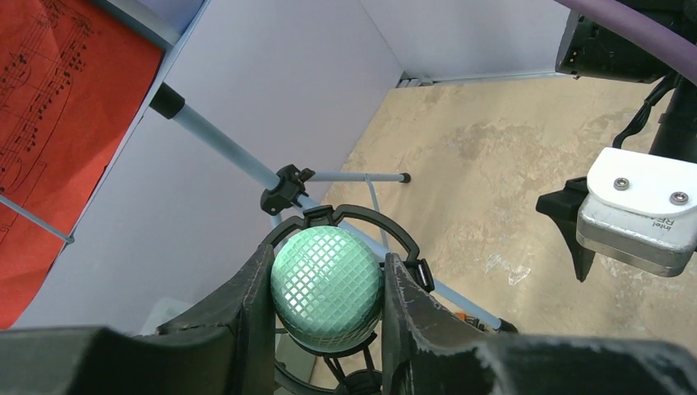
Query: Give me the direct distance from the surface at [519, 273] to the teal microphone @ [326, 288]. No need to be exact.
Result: The distance is about 17 in.
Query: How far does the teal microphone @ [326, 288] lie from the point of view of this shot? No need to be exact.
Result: I'd estimate 4 in.
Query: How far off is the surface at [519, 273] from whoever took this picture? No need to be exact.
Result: The depth is 18 in.
